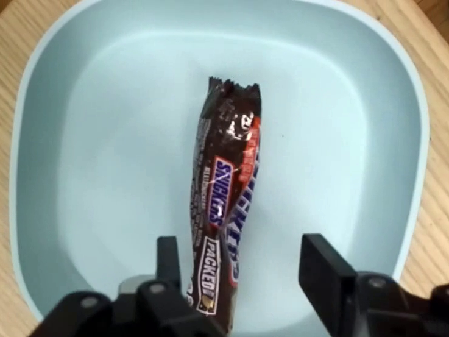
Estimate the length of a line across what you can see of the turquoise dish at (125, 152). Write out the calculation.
True size ≈ 18.4 cm
Edge pixels: (12, 164), (418, 188)
Apparent size = sqrt((418 - 12)^2 + (188 - 164)^2) = 407 px
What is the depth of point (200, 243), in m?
0.20
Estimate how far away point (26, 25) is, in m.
0.22
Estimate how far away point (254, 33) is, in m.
0.21
